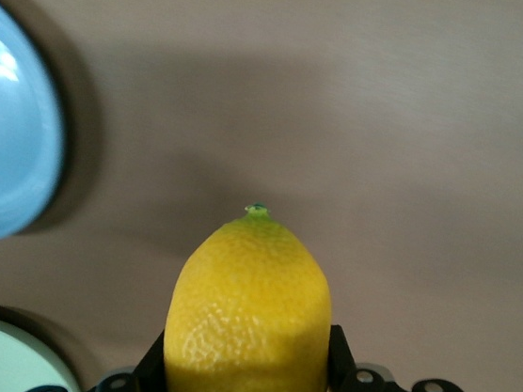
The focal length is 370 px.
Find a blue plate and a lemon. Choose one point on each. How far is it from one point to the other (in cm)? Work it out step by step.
Blue plate: pixel (18, 119), depth ≈ 26.3 cm
Lemon: pixel (248, 321), depth ≈ 10.9 cm
Gap across the image ≈ 20.5 cm
Depth gap = 26.3 - 10.9 = 15.4 cm
Distance = sqrt(gap across the image^2 + depth gap^2) = sqrt(20.5^2 + 15.4^2) = 25.6 cm
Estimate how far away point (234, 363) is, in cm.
10.7
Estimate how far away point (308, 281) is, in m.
0.123
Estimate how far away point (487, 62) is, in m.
0.232
